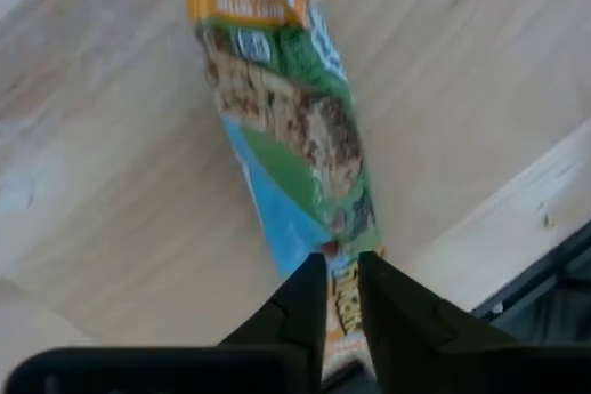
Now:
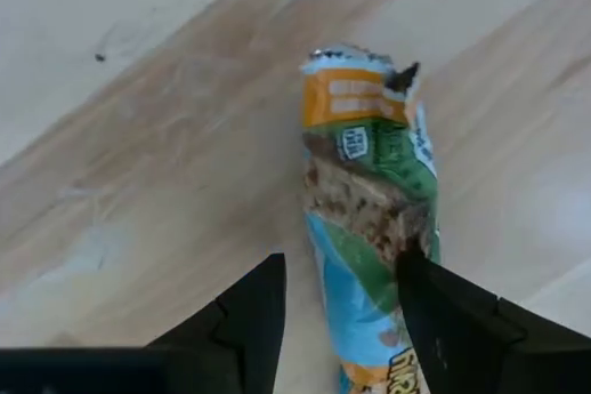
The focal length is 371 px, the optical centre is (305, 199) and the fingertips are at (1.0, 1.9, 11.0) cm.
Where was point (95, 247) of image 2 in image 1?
[22, 183]
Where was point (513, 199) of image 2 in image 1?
[433, 116]
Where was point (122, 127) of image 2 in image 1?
[33, 53]
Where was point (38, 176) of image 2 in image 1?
out of view
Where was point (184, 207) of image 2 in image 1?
[108, 138]
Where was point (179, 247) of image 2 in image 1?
[109, 177]
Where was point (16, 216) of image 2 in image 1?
out of view
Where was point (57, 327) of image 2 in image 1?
out of view
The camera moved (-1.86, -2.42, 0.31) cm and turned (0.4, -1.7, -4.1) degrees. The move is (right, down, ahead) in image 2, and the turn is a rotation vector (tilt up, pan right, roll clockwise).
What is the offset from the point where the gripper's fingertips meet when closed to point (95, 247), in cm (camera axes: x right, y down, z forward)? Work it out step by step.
In image 1: (22, 183)
Lens distortion: small
Corrected for the turn = (22, 183) rotated by (-0.4, 1.7, 4.1) degrees = (41, 167)
Parallax in y = 167 − 247 = -80 px
Pixels from centre = 167 − 199 = -32 px
Depth = (focal length × move down − pixels from centre × move ahead) ÷ parallax = (371 × (-2.42) − (-32) × 0.31) ÷ (-80) = (-897.82 − (-9.92)) ÷ (-80) = -887.9 ÷ (-80) = 11.1 cm
Right of the camera = (x − centre x) × depth ÷ focal length = (95 − 305) × 11.1 ÷ 371 = -6.3 cm
Down from the camera = (y − centre y) × depth ÷ focal length = (247 − 199) × 11.1 ÷ 371 = 1.4 cm
From the fingertips = (right, down, depth) − fingertips = (-6.3, 1.4, 11.1) − (1.0, 1.9, 11.0) = (-7.3, -0.5, 0.1) cm
Would the fingertips close on that exact spot? no
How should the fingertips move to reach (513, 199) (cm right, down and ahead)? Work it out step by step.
In image 1: (433, 116)
Lens distortion: small
Corrected for the turn = (433, 116) rotated by (-0.4, 1.7, 4.1) degrees = (451, 128)
Parallax in y = 128 − 199 = -71 px
Pixels from centre = 128 − 199 = -71 px
Depth = (focal length × move down − pixels from centre × move ahead) ÷ parallax = (371 × (-2.42) − (-71) × 0.31) ÷ (-71) = (-897.82 − (-22.01)) ÷ (-71) = -875.81 ÷ (-71) = 12.3 cm
Right of the camera = (x − centre x) × depth ÷ focal length = (513 − 305) × 12.3 ÷ 371 = 6.9 cm
Down from the camera = (y − centre y) × depth ÷ focal length = (199 − 199) × 12.3 ÷ 371 = 0.0 cm
From the fingertips = (right, down, depth) − fingertips = (6.9, 0.0, 12.3) − (1.0, 1.9, 11.0) = (5.9, -1.9, 1.3) cm
Would the fingertips close on that exact spot? no
